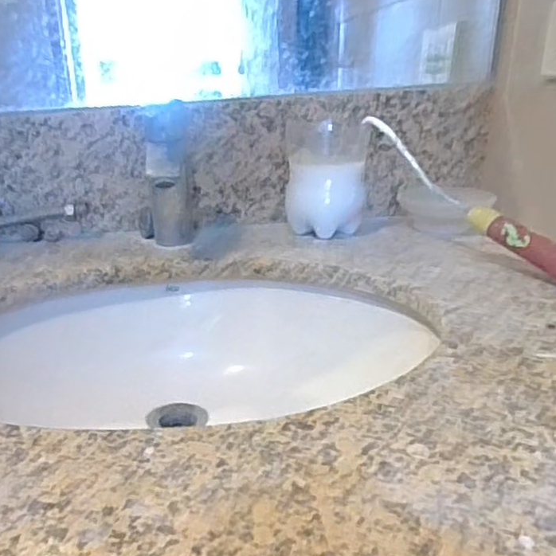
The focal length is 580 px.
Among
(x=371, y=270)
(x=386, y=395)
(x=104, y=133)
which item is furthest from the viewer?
(x=104, y=133)

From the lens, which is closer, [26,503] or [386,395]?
[26,503]

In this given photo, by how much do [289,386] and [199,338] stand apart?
0.11 m

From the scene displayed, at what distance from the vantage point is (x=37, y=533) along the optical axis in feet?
0.79

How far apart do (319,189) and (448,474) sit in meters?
0.45

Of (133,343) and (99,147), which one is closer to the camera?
(133,343)

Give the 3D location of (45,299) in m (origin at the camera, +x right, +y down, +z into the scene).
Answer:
(-0.244, 0.023, 0.584)

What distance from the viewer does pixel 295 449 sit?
1.019 feet

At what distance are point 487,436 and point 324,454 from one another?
90 millimetres

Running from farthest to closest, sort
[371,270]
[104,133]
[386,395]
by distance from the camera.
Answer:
[104,133], [371,270], [386,395]

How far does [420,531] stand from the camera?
0.840ft

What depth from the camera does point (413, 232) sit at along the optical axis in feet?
2.42

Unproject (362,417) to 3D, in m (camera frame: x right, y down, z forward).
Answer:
(0.047, 0.082, 0.343)

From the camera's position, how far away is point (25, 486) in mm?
272

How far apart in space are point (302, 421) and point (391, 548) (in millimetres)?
101

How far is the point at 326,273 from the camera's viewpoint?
24.20 inches

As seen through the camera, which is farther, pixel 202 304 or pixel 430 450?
pixel 202 304

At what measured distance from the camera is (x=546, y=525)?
263 millimetres

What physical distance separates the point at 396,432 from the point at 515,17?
0.58 m

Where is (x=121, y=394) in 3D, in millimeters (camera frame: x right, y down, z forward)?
(-166, 124, 590)

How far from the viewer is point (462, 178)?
2.619 feet

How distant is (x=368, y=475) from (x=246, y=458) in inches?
2.42

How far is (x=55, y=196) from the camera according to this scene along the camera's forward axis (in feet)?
2.42
